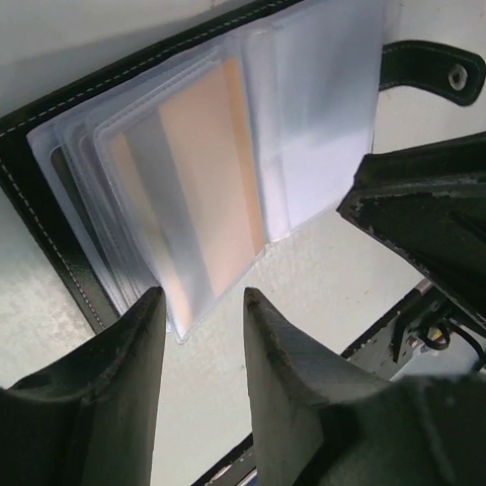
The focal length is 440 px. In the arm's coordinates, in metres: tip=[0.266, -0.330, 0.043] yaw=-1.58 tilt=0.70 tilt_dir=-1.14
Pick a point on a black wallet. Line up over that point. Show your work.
Black wallet: at (430, 66)
Spot straight below the gripper: (181, 277)
Error right in the image ≈ 0.123 m
Error up in the image ≈ 0.058 m
Image right, in the arm's axes = (cos(yaw), sin(yaw)) = (cos(-1.58), sin(-1.58)) = (-0.009, -1.000)
Image up, in the arm's axes = (-sin(yaw), cos(yaw)) = (1.000, -0.009)
Move = error right × image right + error up × image up = 0.123 × (-0.009, -1.000) + 0.058 × (1.000, -0.009) = (0.057, -0.124) m
Goal = tip + move = (0.266, -0.330) + (0.057, -0.124) = (0.323, -0.454) m
Length of the move = √(0.057² + (-0.124)²) = 0.136 m
Lined up already (within 0.02 m)? 0.136 ≥ 0.02, so no
